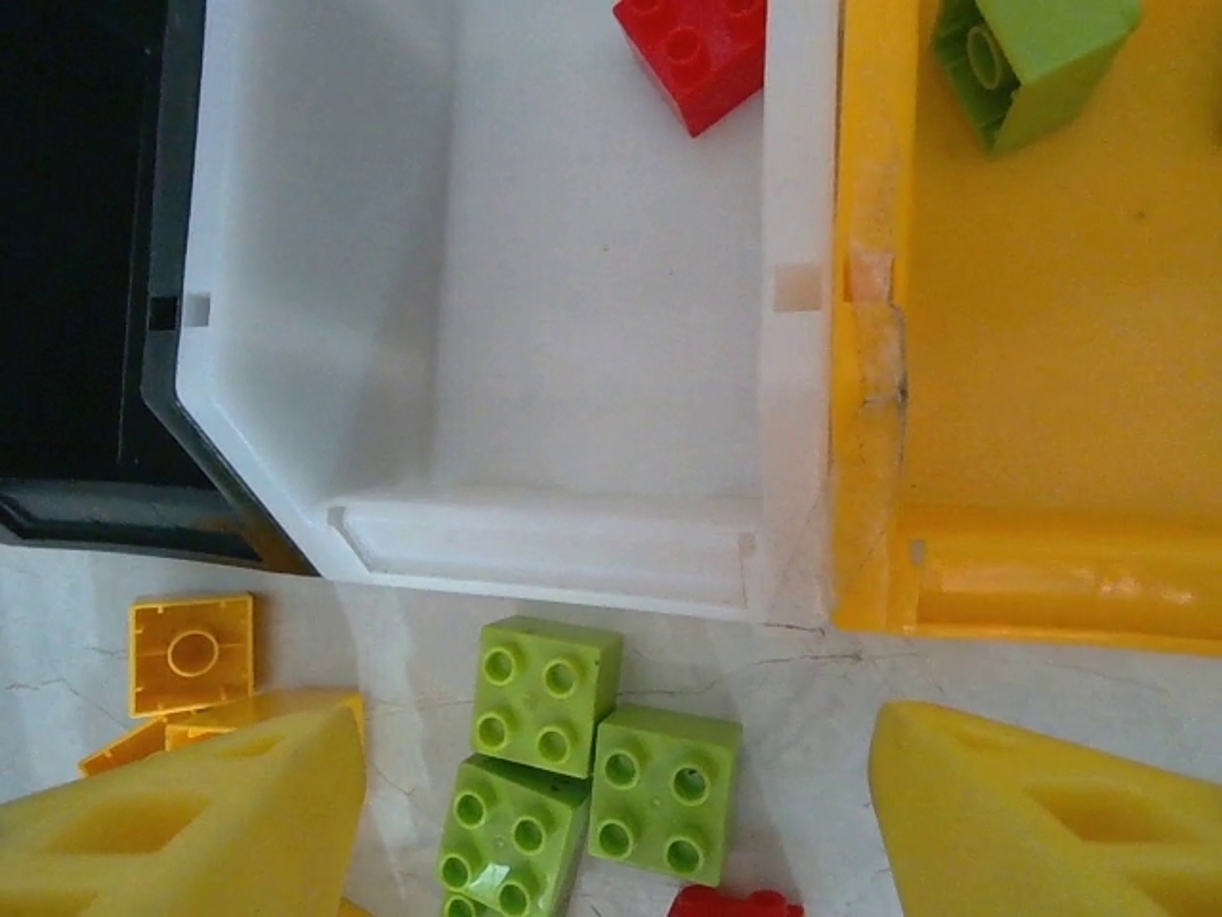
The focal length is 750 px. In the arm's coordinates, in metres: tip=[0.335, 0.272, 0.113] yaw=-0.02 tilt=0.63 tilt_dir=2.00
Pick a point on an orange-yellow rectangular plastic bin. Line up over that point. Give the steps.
Orange-yellow rectangular plastic bin: pixel (1028, 319)
Where the gripper would land: (733, 640)
Error right in the image: about 0.069 m
Error up in the image: about 0.073 m
Image right, in the arm's axes = (cos(yaw), sin(yaw)) = (cos(-0.02), sin(-0.02)) = (1.000, -0.020)
Image up, in the arm's axes = (-sin(yaw), cos(yaw)) = (0.020, 1.000)
Move = error right * image right + error up * image up = 0.069 * (1.000, -0.020) + 0.073 * (0.020, 1.000) = (0.070, 0.072) m
Goal = tip + move = (0.335, 0.272) + (0.070, 0.072) = (0.405, 0.344) m
Distance to move = sqrt(0.070^2 + 0.072^2) = 0.100 m
Lined up before moving (within 0.02 m)? 0.100 >= 0.02, so no
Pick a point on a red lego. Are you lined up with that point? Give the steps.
Red lego: pixel (697, 46)
Where the gripper would land: (733, 640)
Error right in the image: about 0.000 m
Error up in the image: about 0.138 m
Image right, in the arm's axes = (cos(yaw), sin(yaw)) = (cos(-0.02), sin(-0.02)) = (1.000, -0.020)
Image up, in the arm's axes = (-sin(yaw), cos(yaw)) = (0.020, 1.000)
Move = error right * image right + error up * image up = 0.000 * (1.000, -0.020) + 0.138 * (0.020, 1.000) = (0.003, 0.138) m
Goal = tip + move = (0.335, 0.272) + (0.003, 0.138) = (0.338, 0.410) m
Distance to move = sqrt(0.003^2 + 0.138^2) = 0.138 m
Lined up (within 0.02 m)? 0.138 >= 0.02, so no
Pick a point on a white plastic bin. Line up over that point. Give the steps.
White plastic bin: pixel (506, 325)
Where the gripper would land: (733, 640)
Error right in the image: about -0.060 m
Error up in the image: about 0.085 m
Image right, in the arm's axes = (cos(yaw), sin(yaw)) = (cos(-0.02), sin(-0.02)) = (1.000, -0.020)
Image up, in the arm's axes = (-sin(yaw), cos(yaw)) = (0.020, 1.000)
Move = error right * image right + error up * image up = -0.060 * (1.000, -0.020) + 0.085 * (0.020, 1.000) = (-0.058, 0.086) m
Goal = tip + move = (0.335, 0.272) + (-0.058, 0.086) = (0.277, 0.358) m
Distance to move = sqrt((-0.058)^2 + 0.086^2) = 0.104 m
Lined up before moving (within 0.02 m)? 0.104 >= 0.02, so no
